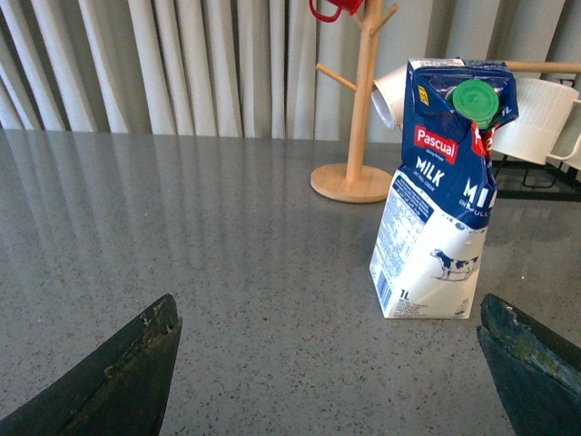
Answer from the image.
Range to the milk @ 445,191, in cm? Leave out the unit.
24.5
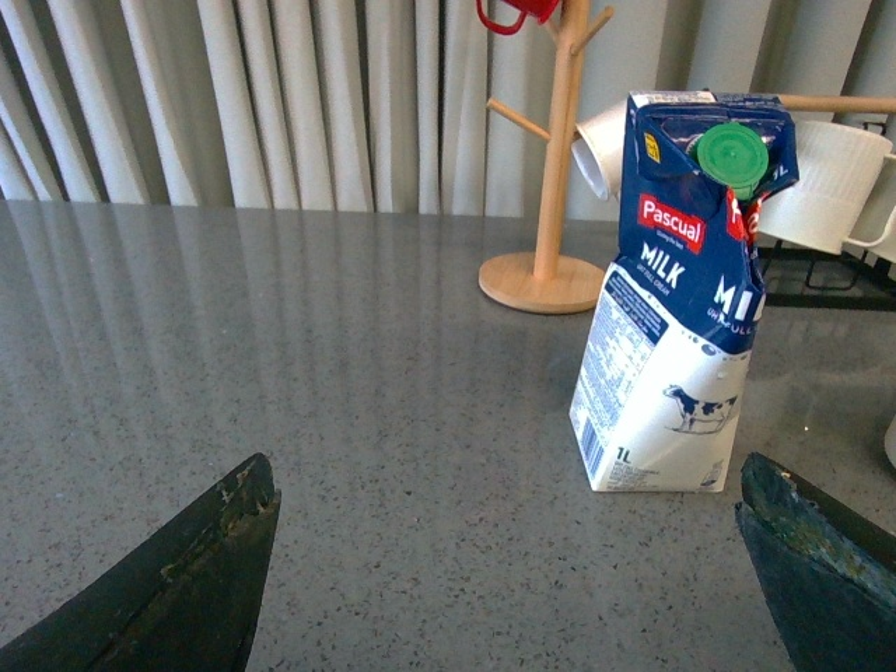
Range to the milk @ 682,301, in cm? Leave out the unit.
24.8
